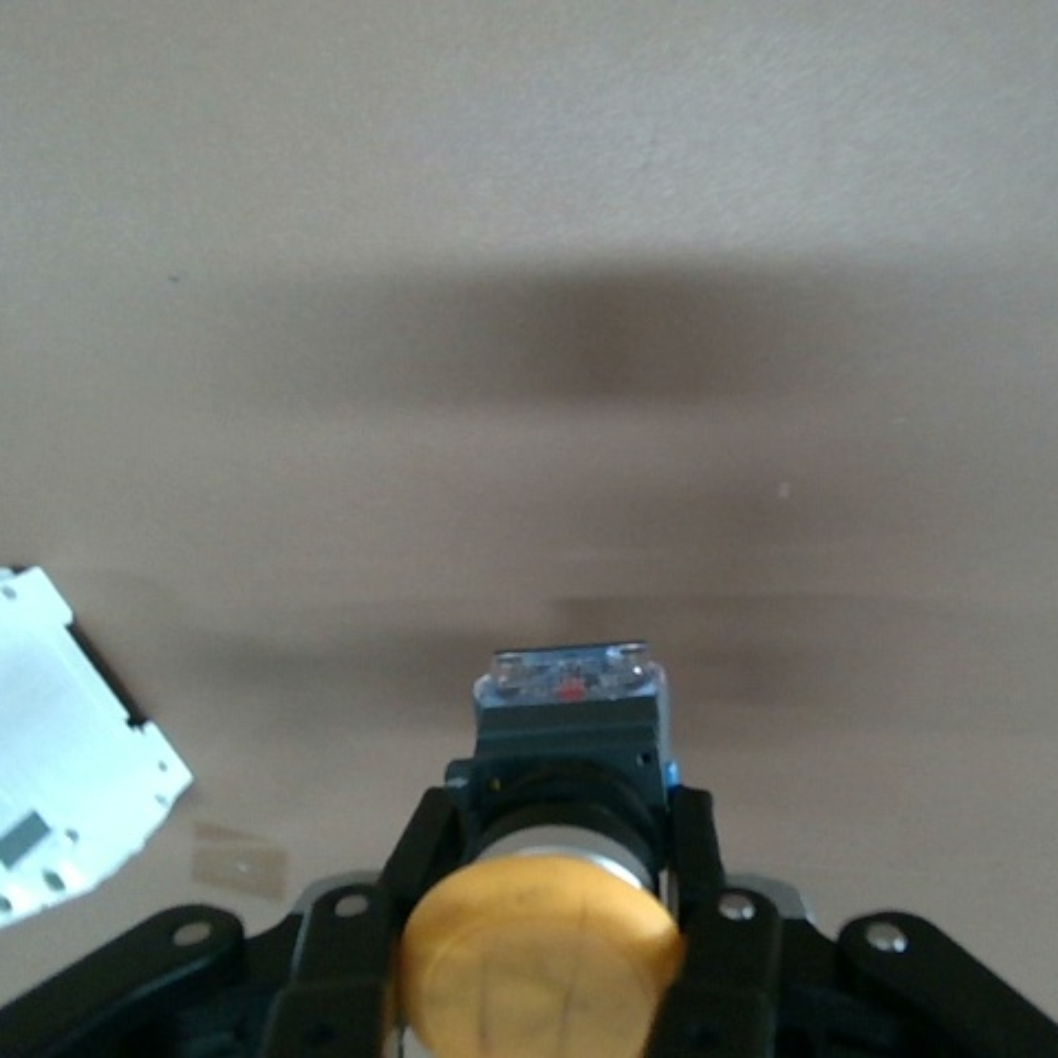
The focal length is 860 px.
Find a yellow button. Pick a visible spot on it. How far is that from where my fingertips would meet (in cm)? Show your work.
Where the fingertips would meet: pixel (570, 842), depth: about 16.4 cm
Yellow button: pixel (536, 957), depth: about 10.5 cm
Forward = object depth - fingertip depth = 10.5 - 16.4 = -5.9 cm
Right of the fingertips: about 0.0 cm
Down from the fingertips: about -0.7 cm
Distance = sqrt(forward^2 + right^2 + down^2) = sqrt((-5.9)^2 + 0.0^2 + (-0.7)^2) = 5.9 cm
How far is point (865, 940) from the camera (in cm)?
10.8
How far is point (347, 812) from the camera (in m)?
0.240
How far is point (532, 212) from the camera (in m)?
0.188
